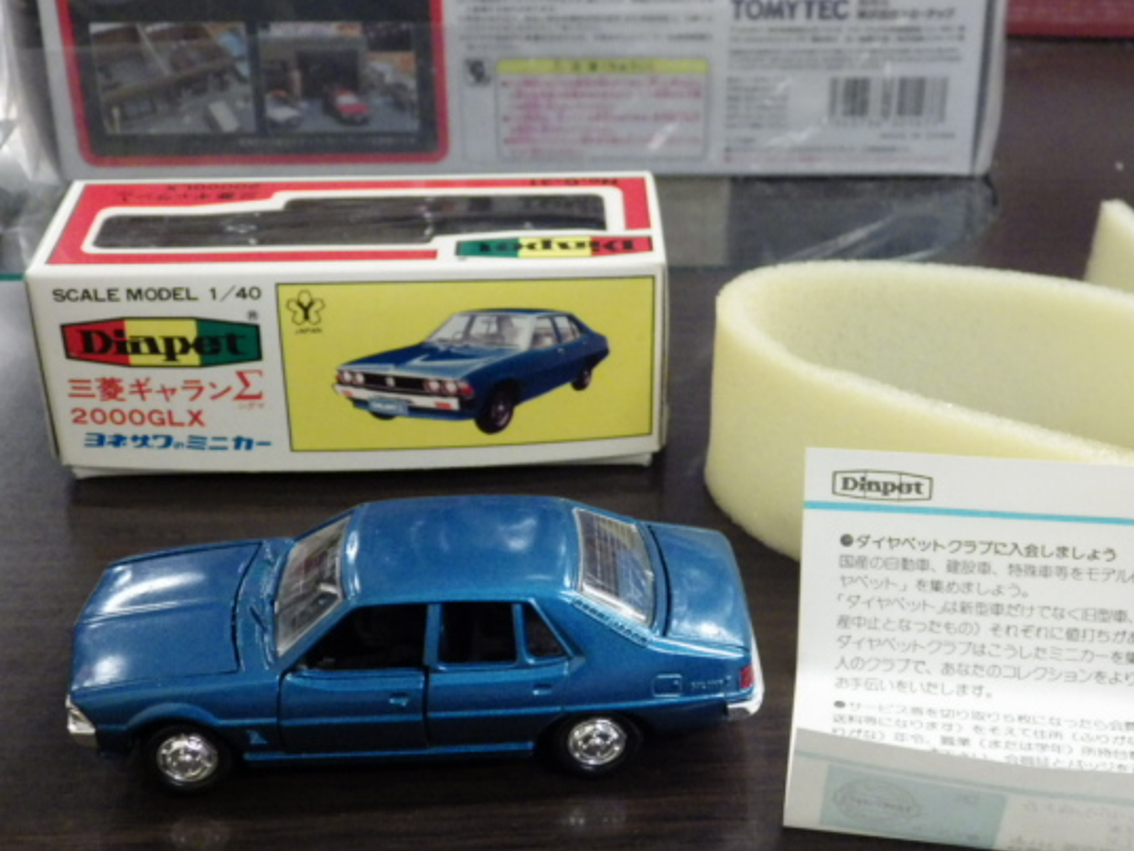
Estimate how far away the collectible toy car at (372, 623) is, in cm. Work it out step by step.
Edge pixels: (74, 654), (753, 623)
Actual span ≈ 11.0 cm
Apparent span = √((753 - 74)² + (654 - 623)²) = 680 px
Focal length ≈ 1950 px
Distance from the camera = focal length · actual span / apparent span = 1950 · 11.0 / 680 = 31.5 cm
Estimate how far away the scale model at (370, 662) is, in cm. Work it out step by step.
Edge pixels: (73, 653), (753, 627)
Actual span ≈ 11.0 cm
Apparent span = √((753 - 73)² + (653 - 627)²) = 680 px
Distance from the camera = focal length · actual span / apparent span = 1950 · 11.0 / 680 = 31.5 cm
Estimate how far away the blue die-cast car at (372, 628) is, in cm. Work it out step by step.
Edge pixels: (73, 654), (753, 628)
Actual span ≈ 11.0 cm
Apparent span = √((753 - 73)² + (654 - 628)²) = 680 px
Distance from the camera = focal length · actual span / apparent span = 1950 · 11.0 / 680 = 31.5 cm
